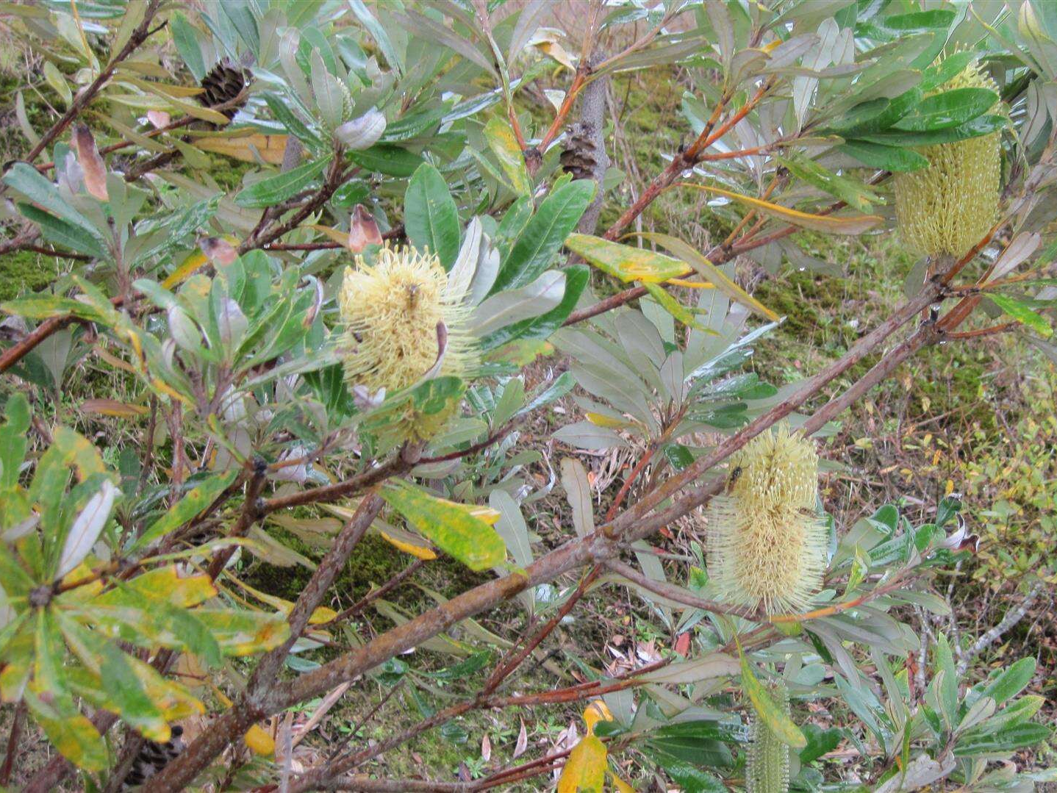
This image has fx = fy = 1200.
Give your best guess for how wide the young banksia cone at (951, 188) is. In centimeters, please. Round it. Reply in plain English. About 6 centimeters.
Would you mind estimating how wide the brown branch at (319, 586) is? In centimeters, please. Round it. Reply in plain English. roughly 1 centimeter
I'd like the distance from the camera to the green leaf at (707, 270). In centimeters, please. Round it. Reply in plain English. 64 centimeters from the camera.
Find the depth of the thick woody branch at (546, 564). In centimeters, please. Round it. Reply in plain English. I'd say 68 centimeters.
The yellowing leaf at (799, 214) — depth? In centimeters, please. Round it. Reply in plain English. Somewhere near 68 centimeters.
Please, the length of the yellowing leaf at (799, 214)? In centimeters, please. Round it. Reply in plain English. It's about 11 centimeters long.
